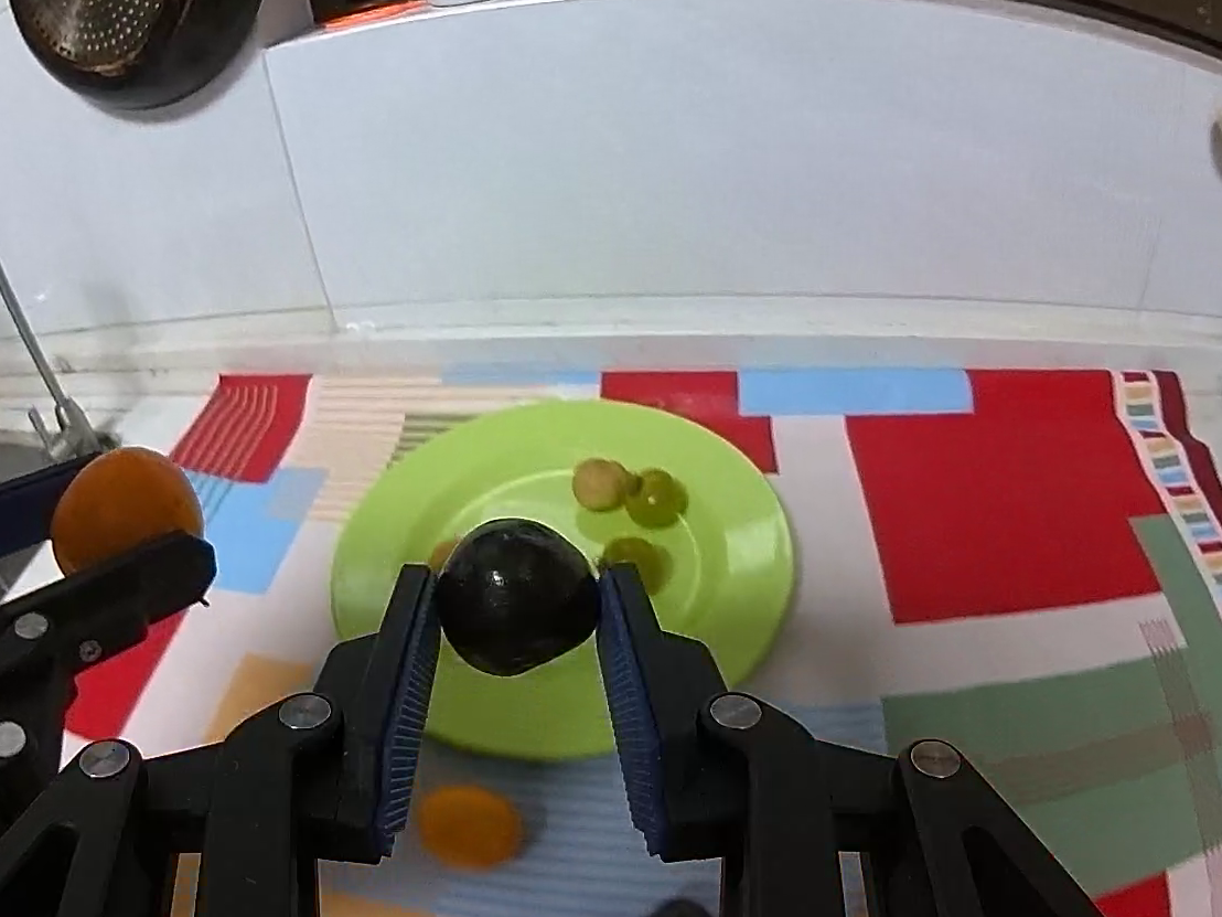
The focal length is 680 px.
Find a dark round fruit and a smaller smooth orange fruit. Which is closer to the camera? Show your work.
Dark round fruit: pixel (516, 595), depth ≈ 11.3 cm
Smaller smooth orange fruit: pixel (124, 500), depth ≈ 13.5 cm
Depths: 11.3 < 13.5
Closer to the camera: dark round fruit
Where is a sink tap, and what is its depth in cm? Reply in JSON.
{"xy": [63, 435], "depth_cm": 44.8}
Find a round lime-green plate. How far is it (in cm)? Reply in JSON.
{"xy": [497, 466], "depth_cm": 37.6}
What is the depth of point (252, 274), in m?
0.458
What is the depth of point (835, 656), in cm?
25.9
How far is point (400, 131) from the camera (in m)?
0.375
